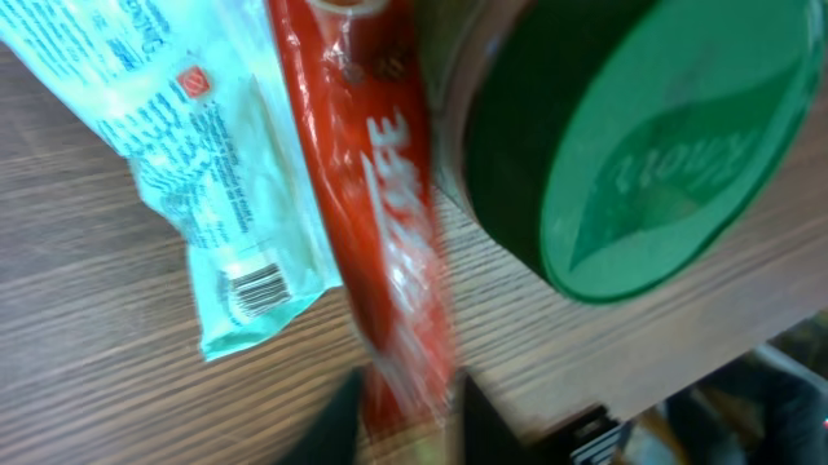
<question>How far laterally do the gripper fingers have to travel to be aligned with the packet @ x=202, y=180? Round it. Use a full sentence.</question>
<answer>Measured left/right from the fingertips, the packet @ x=202, y=180 sits 2 inches left.</answer>
